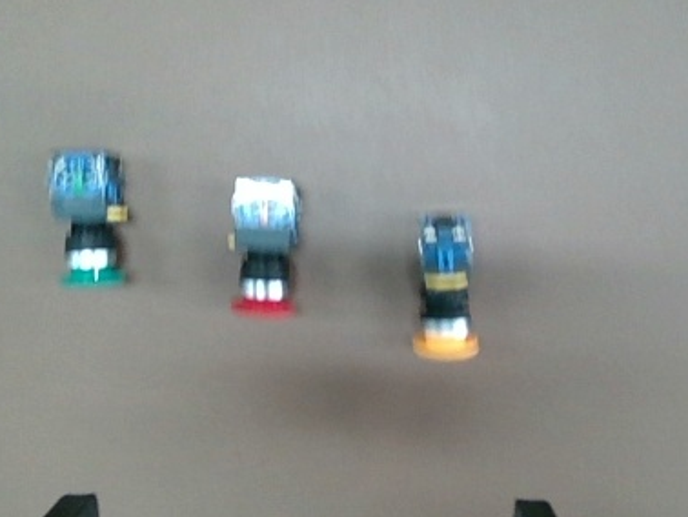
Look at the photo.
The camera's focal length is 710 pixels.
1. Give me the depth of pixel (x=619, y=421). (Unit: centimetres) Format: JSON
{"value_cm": 43.0}
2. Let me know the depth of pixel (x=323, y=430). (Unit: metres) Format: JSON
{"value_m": 0.446}
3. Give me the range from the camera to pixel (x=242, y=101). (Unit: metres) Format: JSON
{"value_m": 0.425}
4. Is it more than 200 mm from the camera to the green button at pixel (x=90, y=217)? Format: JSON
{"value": true}
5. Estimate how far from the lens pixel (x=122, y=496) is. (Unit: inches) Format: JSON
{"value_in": 18.2}
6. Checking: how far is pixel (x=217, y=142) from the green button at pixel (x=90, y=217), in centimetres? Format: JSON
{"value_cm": 8.6}
